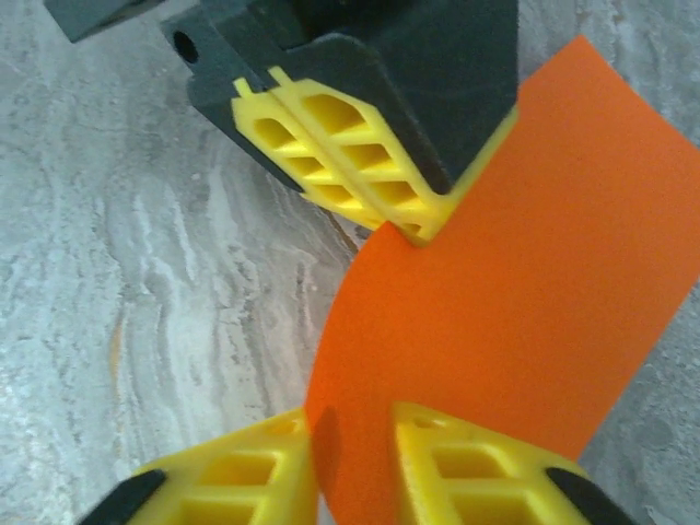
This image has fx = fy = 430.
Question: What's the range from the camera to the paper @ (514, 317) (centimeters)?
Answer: About 13.9 cm.

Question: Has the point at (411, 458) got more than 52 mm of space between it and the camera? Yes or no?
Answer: Yes.

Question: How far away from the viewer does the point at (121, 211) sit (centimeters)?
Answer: About 13.3 cm.

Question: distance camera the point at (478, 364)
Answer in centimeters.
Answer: About 13.4 cm.

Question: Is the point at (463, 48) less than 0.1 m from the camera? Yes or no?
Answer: Yes.

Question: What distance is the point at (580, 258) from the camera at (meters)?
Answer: About 0.148 m.

